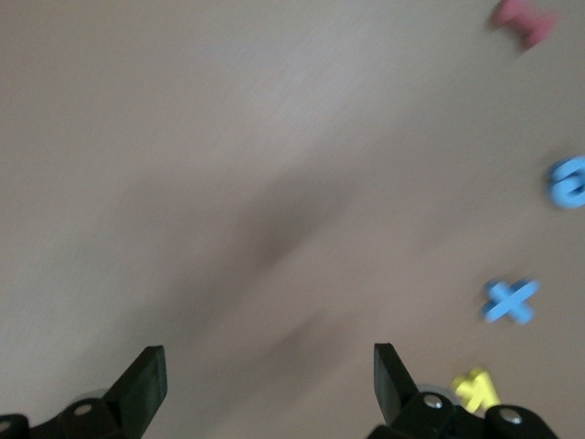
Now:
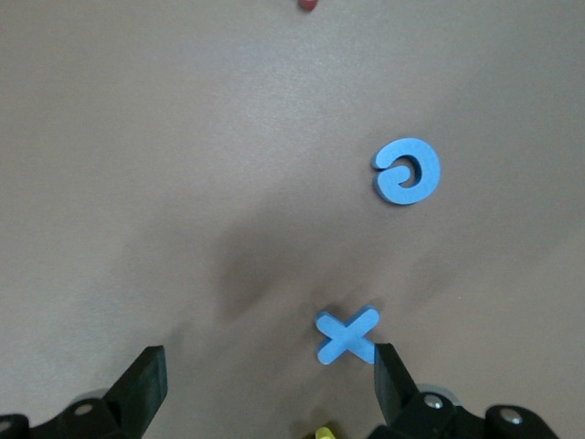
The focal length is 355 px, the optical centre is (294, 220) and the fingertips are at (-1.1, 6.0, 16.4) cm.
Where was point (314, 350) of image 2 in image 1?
[480, 312]
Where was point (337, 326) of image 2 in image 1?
[502, 294]
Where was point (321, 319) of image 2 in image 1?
[488, 289]
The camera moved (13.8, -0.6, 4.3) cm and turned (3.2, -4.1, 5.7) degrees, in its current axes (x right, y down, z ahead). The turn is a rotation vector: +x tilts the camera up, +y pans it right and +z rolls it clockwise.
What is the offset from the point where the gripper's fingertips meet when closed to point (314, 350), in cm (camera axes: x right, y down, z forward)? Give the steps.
In image 1: (480, 312)
Lens distortion: small
Corrected for the turn = (480, 312) rotated by (-3.2, 4.1, -5.7) degrees = (527, 316)
Shift in x = 527 - 314 = 213 px
Pixels from centre = 527 - 294 = 233 px
Depth = (focal length * move right - pixels from centre * move ahead) / shift = (355 * 13.8 - 233 * 4.3) / 213 = (4899 - 1001.9) / 213 = 3897.1 / 213 = 18.3 cm
Right of the camera = (x - centre x) * depth / focal length = (314 - 294) * 18.3 / 355 = 1.0 cm
Down from the camera = (y - centre y) * depth / focal length = (350 - 220) * 18.3 / 355 = 6.7 cm
Offset = (right, down, depth) - fingertips = (1.0, 6.7, 18.3) - (-1.1, 6.0, 16.4) = (2.1, 0.7, 1.9) cm
Is that point where the fingertips would close? no
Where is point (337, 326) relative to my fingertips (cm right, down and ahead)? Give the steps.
In image 1: (502, 294)
Lens distortion: small
Corrected for the turn = (502, 294) rotated by (-3.2, 4.1, -5.7) degrees = (548, 295)
Shift in x = 548 - 337 = 211 px
Pixels from centre = 548 - 294 = 254 px
Depth = (focal length * move right - pixels from centre * move ahead) / shift = (355 * 13.8 - 254 * 4.3) / 211 = (4899 - 1092.2) / 211 = 3806.8 / 211 = 18.0 cm
Right of the camera = (x - centre x) * depth / focal length = (337 - 294) * 18.0 / 355 = 2.2 cm
Down from the camera = (y - centre y) * depth / focal length = (326 - 220) * 18.0 / 355 = 5.4 cm
Offset = (right, down, depth) - fingertips = (2.2, 5.4, 18.0) - (-1.1, 6.0, 16.4) = (3.3, -0.6, 1.6) cm
Is that point where the fingertips would close? no
